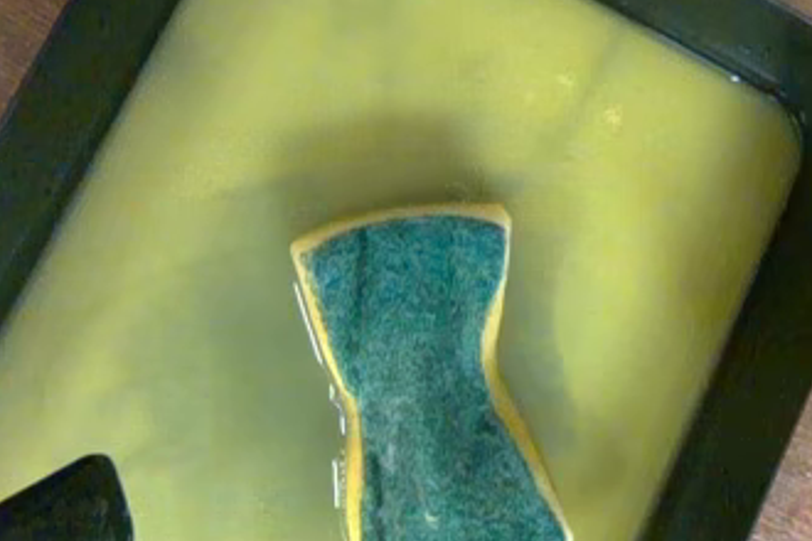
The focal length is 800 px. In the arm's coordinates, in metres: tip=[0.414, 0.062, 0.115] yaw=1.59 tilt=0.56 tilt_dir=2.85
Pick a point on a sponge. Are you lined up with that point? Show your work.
Sponge: pixel (451, 510)
Where the gripper would land: (446, 385)
Error right in the image ≈ 0.002 m
Error up in the image ≈ -0.029 m
Image right, in the arm's axes = (cos(yaw), sin(yaw)) = (cos(1.59), sin(1.59)) = (-0.019, 1.000)
Image up, in the arm's axes = (-sin(yaw), cos(yaw)) = (-1.000, -0.019)
Move = error right · image right + error up · image up = 0.002 · (-0.019, 1.000) + (-0.029) · (-1.000, -0.019) = (0.029, 0.003) m
Goal = tip + move = (0.414, 0.062) + (0.029, 0.003) = (0.443, 0.065) m
Distance to move = √(0.029² + 0.003²) = 0.029 m
Lined up (within 0.02 m)? 0.029 ≥ 0.02, so no
